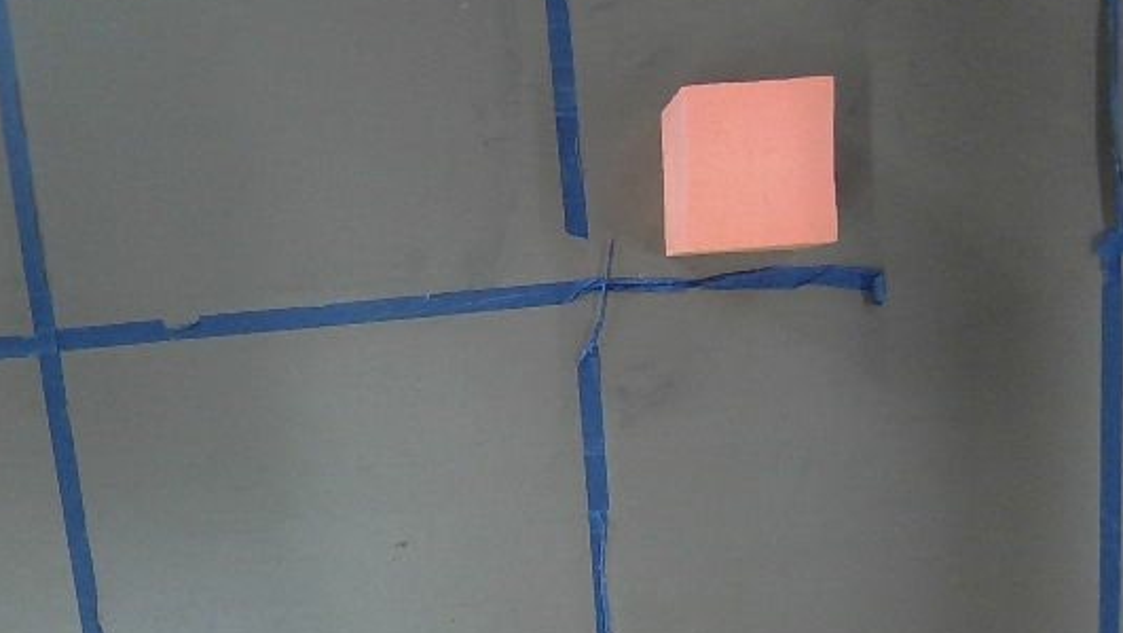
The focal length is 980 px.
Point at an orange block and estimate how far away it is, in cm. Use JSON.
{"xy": [749, 187], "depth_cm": 37.8}
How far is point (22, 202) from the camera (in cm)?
43.9
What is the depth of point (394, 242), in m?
0.441
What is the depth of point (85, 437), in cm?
45.5
